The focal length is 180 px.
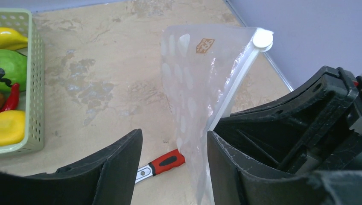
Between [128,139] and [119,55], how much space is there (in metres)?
0.420

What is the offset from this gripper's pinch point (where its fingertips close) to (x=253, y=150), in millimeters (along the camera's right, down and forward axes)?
(75, 21, 27)

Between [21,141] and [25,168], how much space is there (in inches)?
3.70

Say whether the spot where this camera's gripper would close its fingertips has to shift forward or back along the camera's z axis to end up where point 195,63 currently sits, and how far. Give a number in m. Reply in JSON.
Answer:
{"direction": "forward", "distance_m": 0.044}

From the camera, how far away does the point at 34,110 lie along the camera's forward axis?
334mm

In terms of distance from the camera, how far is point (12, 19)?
380mm

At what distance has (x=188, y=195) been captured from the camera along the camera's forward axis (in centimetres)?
39.2

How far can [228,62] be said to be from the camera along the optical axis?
6.34 inches

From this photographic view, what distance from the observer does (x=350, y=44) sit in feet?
1.521

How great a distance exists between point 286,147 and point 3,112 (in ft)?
1.427

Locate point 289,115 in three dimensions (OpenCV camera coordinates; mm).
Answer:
(81, 9, 140)

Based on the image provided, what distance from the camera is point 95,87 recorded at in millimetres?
434

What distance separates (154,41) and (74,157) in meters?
0.356

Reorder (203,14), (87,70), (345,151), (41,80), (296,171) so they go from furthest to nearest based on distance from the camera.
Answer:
(203,14), (87,70), (41,80), (296,171), (345,151)

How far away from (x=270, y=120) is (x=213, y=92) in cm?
5.4

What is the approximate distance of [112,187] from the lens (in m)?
0.085

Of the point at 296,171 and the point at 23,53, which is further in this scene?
the point at 23,53

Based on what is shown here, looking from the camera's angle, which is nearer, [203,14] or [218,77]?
[218,77]

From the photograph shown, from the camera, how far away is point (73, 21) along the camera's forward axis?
0.491m

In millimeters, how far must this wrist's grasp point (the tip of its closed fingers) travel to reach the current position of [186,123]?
83

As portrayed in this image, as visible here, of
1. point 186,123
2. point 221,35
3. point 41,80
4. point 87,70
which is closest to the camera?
point 221,35

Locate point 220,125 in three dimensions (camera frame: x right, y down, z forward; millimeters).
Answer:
(38, 23, 190)

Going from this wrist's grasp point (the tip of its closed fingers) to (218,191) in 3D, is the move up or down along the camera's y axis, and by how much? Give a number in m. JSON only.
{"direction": "down", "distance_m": 0.023}

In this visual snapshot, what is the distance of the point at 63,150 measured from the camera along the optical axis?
36.6 cm

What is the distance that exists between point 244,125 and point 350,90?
0.083 metres

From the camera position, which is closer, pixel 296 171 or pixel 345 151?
pixel 345 151

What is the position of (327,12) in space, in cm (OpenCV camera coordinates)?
(38.0, -24.1, 48.2)
